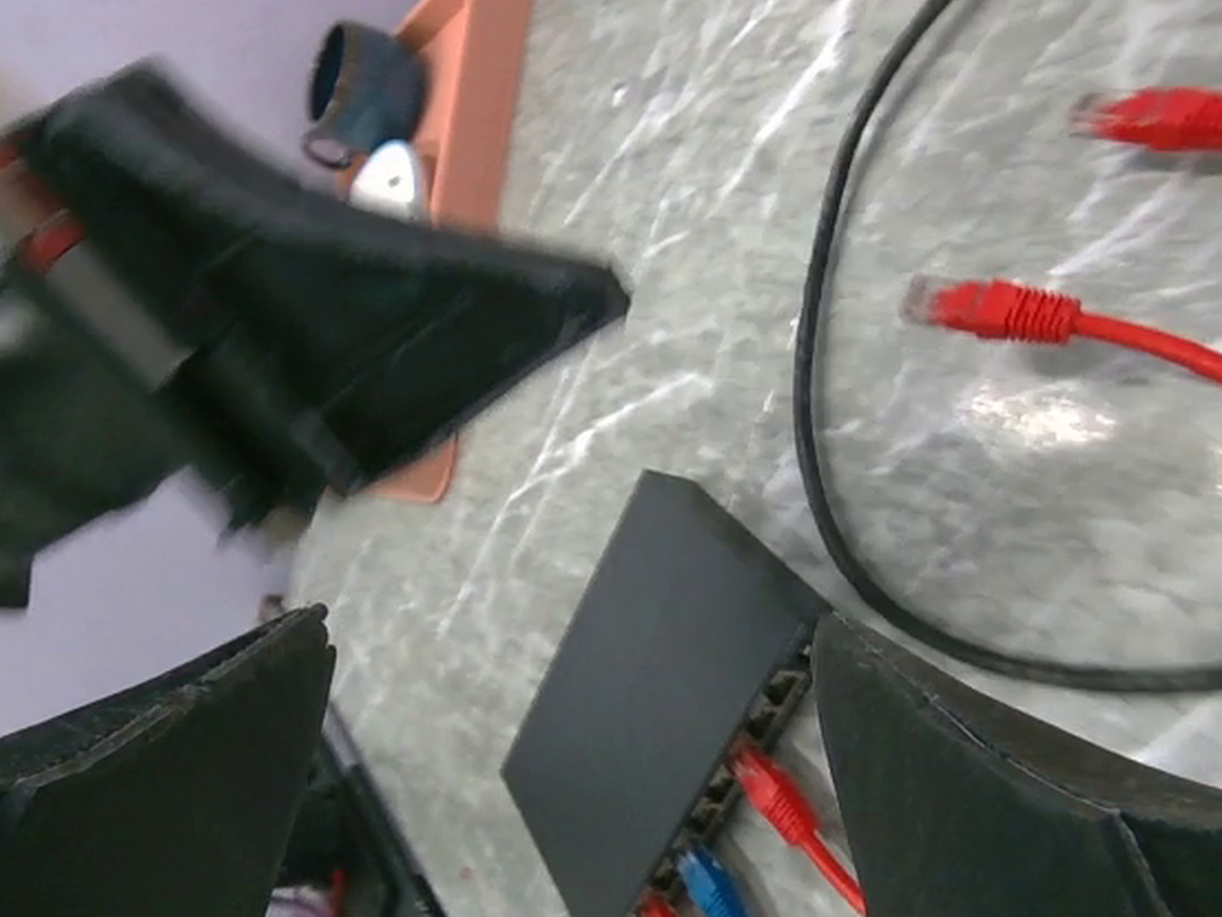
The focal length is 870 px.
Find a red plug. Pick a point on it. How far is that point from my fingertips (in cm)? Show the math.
Where the fingertips would meet: at (567, 633), depth ≈ 14.9 cm
Red plug: at (1165, 120), depth ≈ 21.1 cm
Forward = object depth - fingertip depth = 21.1 - 14.9 = 6.2 cm
Right of the fingertips ≈ 14.4 cm
Down from the fingertips ≈ -11.7 cm
Straight-line distance = sqrt(forward^2 + right^2 + down^2) = sqrt(6.2^2 + 14.4^2 + (-11.7)^2) = 19.6 cm
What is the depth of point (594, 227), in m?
0.444
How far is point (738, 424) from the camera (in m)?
0.336
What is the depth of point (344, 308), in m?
0.198
